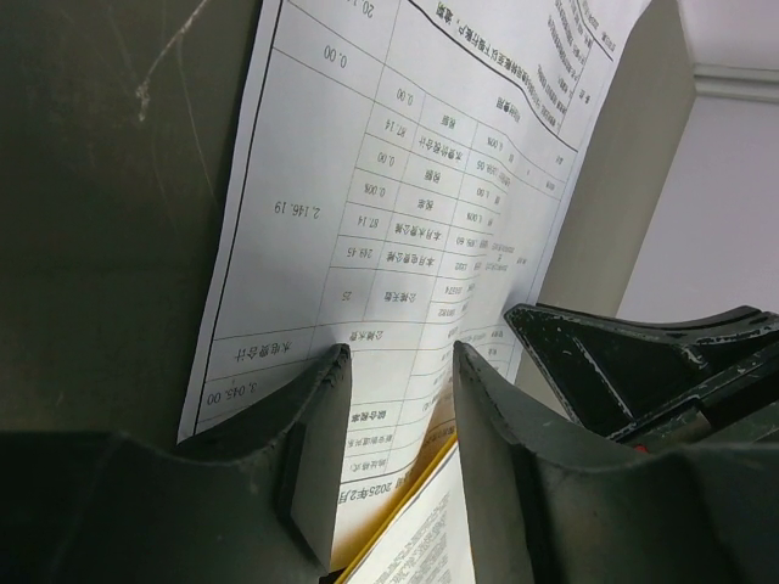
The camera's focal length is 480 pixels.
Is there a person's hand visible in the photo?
No, no person's hand can be seen.
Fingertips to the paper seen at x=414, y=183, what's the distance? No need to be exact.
5 cm
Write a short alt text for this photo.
Dark gripper fingers reach toward printed documents lying on a dark, scratched surface.
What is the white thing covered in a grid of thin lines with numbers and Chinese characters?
It is a sheet of paper printed with a table of charges, like a utility bill.
